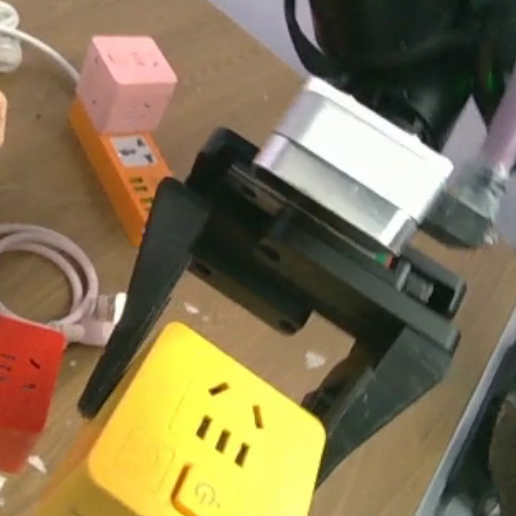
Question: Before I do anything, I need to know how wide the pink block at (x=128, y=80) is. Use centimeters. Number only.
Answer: 8.5

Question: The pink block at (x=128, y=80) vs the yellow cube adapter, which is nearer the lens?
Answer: yellow cube adapter

